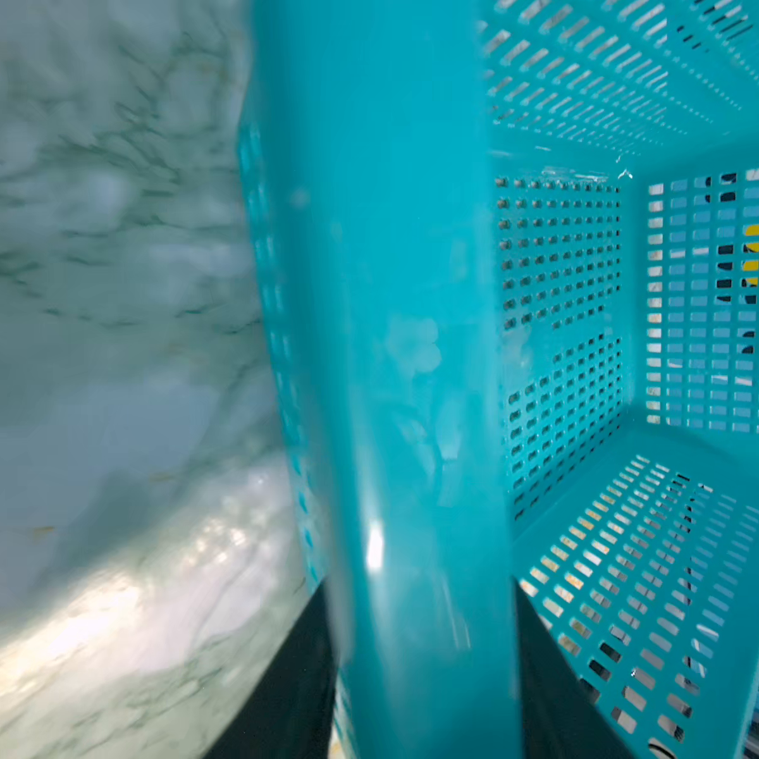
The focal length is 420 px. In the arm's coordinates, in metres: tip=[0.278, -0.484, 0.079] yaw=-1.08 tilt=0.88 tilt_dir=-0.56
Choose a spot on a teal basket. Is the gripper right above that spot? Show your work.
Teal basket: pixel (532, 183)
Going straight down, the gripper lands at: (280, 516)
Error right in the picture ≈ 0.142 m
Error up in the picture ≈ 0.125 m
Picture right, in the arm's axes = (cos(yaw), sin(yaw)) = (cos(-1.08), sin(-1.08)) = (0.471, -0.882)
Picture up, in the arm's axes = (-sin(yaw), cos(yaw)) = (0.882, 0.471)
Move = error right * picture right + error up * picture up = 0.142 * (0.471, -0.882) + 0.125 * (0.882, 0.471) = (0.177, -0.066) m
Target = tip + move = (0.278, -0.484) + (0.177, -0.066) = (0.455, -0.550) m
Distance to move = sqrt(0.177^2 + (-0.066)^2) = 0.189 m
Lined up (within 0.02 m)? 0.189 >= 0.02, so no
